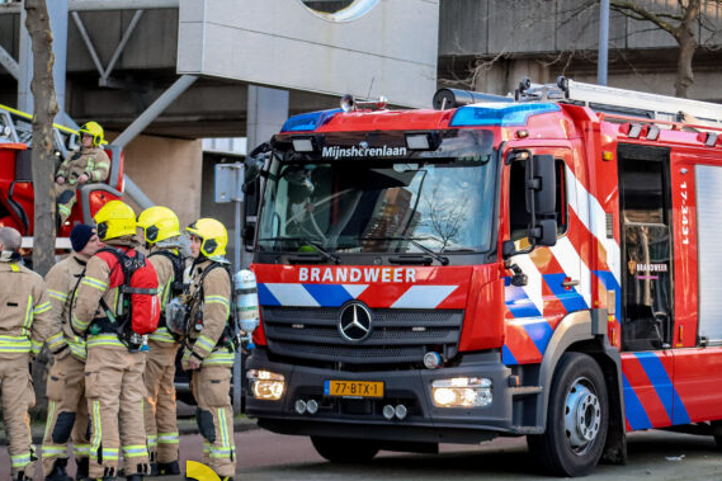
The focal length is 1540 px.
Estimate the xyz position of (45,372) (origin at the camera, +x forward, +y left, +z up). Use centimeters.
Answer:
(1591, 324, -135)

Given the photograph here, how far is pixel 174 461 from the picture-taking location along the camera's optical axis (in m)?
11.5

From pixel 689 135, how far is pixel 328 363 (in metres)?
4.10

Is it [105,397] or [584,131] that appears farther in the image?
[584,131]

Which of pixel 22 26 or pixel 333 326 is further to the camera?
pixel 22 26

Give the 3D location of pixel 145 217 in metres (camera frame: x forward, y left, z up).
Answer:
(11.32, 1.58, 0.17)

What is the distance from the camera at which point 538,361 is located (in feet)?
38.1

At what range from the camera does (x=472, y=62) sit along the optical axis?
2990cm

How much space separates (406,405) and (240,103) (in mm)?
23642

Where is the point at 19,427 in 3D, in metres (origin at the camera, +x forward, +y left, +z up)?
(10.53, 2.31, -1.26)

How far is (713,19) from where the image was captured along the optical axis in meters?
27.1

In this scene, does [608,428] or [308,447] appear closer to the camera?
[608,428]

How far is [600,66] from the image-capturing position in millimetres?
24346

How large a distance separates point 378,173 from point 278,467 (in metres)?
2.61

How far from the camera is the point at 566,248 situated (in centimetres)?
1199

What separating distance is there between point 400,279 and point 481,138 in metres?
1.23

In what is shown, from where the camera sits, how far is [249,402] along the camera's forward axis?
12.2 meters

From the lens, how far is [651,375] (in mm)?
12836

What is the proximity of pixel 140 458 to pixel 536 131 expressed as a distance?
394 centimetres

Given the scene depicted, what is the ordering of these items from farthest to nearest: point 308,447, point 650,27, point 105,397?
point 650,27
point 308,447
point 105,397

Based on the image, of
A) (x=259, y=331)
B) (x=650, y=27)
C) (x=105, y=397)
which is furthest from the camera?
(x=650, y=27)

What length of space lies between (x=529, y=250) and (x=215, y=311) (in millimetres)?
2412

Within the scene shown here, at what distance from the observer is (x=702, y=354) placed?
13.4 metres
